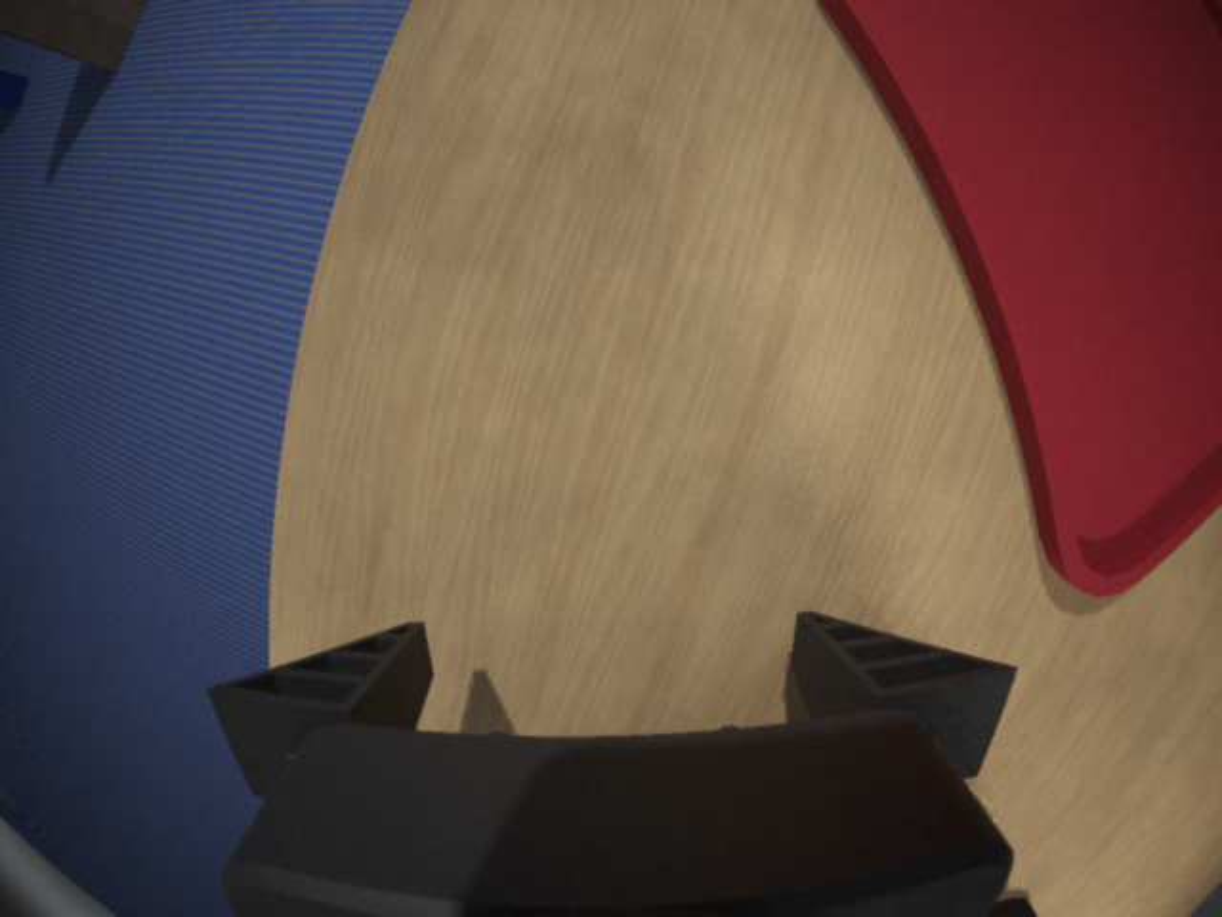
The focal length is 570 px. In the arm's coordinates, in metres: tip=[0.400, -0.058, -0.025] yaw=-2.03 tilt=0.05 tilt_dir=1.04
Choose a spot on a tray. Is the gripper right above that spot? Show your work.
Tray: pixel (1079, 243)
Spot straight below the gripper: (614, 605)
Gap right in the picture ≈ 0.140 m
Gap up in the picture ≈ 0.104 m
Picture right, in the arm's axes = (cos(yaw), sin(yaw)) = (cos(-2.03), sin(-2.03)) = (-0.443, -0.896)
Picture up, in the arm's axes = (-sin(yaw), cos(yaw)) = (0.896, -0.443)
Move = gap right · picture right + gap up · picture up = 0.140 · (-0.443, -0.896) + 0.104 · (0.896, -0.443) = (0.031, -0.172) m
Target = tip + move = (0.400, -0.058) + (0.031, -0.172) = (0.431, -0.230) m
Distance to move = √(0.031² + (-0.172)²) = 0.175 m
Lined up (within 0.02 m)? 0.175 ≥ 0.02, so no
